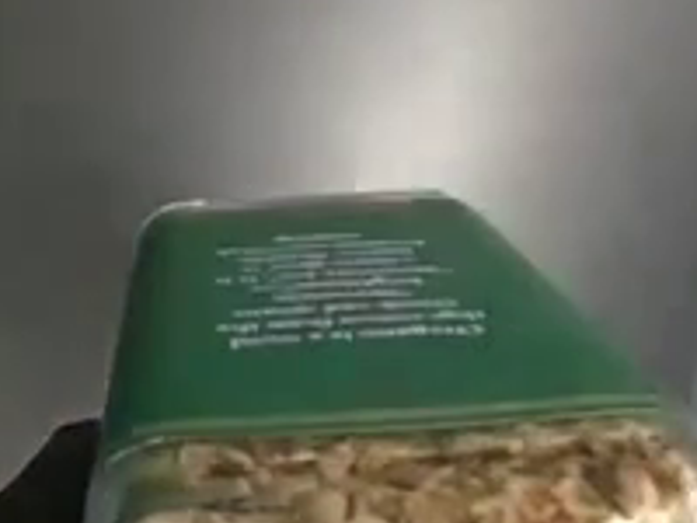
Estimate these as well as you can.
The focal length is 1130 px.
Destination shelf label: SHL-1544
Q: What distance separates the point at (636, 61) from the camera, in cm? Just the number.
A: 26.2
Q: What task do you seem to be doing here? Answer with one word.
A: Grasping
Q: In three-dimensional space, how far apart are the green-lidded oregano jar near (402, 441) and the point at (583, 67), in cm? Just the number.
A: 20.4
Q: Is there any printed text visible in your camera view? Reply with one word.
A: Yes
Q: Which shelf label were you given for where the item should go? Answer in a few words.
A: SHL-1544
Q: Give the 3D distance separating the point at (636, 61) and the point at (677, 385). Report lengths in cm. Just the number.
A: 7.6
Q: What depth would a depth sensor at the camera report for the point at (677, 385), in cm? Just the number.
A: 27.2
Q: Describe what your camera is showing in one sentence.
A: A clear container with a green section bearing upside-down white print and dried, beige flaky contents is seen close up against a blurry grey background.
